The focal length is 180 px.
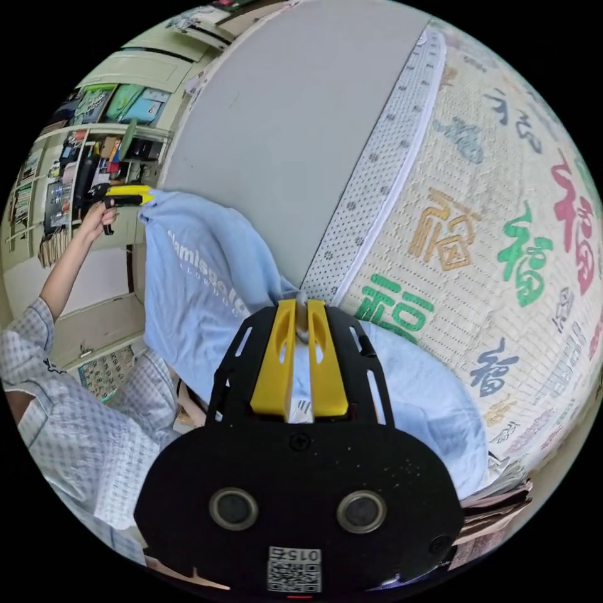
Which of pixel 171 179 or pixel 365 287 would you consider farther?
pixel 171 179

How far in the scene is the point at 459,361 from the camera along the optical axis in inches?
6.78

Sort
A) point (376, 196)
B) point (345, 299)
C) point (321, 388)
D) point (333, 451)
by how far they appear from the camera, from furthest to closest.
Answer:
point (345, 299), point (376, 196), point (321, 388), point (333, 451)

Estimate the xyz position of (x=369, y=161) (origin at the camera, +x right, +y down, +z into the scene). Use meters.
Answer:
(0.074, -0.165, 0.154)

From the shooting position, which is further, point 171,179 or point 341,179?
point 171,179

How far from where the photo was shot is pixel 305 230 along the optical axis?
0.21 m

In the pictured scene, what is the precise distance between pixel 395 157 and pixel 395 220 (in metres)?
0.08

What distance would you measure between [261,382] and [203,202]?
0.32 meters

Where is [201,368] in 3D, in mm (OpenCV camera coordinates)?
(-275, 166, 412)

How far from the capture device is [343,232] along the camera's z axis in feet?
0.64

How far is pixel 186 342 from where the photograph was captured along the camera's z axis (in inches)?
16.24

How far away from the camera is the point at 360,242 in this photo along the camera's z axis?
0.19m

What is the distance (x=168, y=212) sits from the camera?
11.77 inches

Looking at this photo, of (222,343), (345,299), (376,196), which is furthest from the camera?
(222,343)

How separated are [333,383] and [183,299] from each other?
1.361 feet

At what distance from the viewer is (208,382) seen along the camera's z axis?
0.42 metres

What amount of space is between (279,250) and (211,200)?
16.7 centimetres

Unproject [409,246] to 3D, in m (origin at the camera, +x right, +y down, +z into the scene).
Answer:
(0.119, -0.068, 0.174)

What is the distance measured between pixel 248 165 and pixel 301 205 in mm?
113

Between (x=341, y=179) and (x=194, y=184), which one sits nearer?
(x=341, y=179)

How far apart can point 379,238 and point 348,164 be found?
9.5 cm

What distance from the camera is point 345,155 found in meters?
0.16

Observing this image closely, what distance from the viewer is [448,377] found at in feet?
0.58
